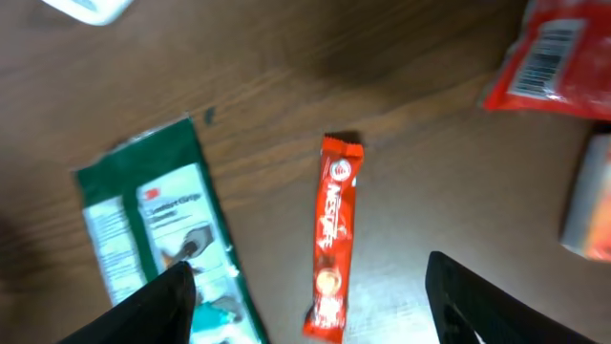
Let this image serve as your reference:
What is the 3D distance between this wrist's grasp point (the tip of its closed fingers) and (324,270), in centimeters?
14.3

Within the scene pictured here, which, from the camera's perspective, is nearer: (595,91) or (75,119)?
(595,91)

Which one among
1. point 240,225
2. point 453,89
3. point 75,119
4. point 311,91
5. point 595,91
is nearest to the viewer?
point 595,91

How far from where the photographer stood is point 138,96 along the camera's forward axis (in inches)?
10.91

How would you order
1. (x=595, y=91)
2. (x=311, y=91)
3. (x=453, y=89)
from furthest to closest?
(x=311, y=91) → (x=453, y=89) → (x=595, y=91)

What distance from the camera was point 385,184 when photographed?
0.749ft

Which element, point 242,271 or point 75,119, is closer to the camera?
point 242,271

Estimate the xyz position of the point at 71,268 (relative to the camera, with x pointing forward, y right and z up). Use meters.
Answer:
(0.306, -0.231, -0.097)

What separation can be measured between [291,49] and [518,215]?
0.661 feet

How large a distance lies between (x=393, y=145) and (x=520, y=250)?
111 mm

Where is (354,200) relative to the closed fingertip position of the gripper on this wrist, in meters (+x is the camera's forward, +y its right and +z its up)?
(0.137, 0.039, 0.013)

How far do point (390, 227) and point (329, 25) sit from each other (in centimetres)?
15.8

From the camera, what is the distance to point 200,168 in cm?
25.9

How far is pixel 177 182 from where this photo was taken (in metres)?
0.259

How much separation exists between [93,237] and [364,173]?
26.0 centimetres

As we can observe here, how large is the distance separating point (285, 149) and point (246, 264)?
101 mm

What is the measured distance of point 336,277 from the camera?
0.230 meters

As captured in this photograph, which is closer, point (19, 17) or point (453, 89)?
point (453, 89)

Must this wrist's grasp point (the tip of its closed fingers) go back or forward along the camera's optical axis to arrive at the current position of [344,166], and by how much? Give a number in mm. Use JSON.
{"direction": "forward", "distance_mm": 130}

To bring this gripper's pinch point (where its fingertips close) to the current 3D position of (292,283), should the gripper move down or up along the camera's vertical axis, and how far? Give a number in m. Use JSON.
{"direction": "down", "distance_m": 0.056}

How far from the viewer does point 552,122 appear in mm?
201

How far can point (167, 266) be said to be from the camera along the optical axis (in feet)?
0.844

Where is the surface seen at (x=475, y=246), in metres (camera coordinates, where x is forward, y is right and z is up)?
(0.216, 0.121, -0.053)

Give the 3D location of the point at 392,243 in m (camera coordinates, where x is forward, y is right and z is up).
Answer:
(0.229, 0.067, -0.054)

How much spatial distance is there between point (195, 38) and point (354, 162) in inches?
6.70

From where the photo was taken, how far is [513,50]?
198mm

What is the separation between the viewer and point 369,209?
0.232 metres
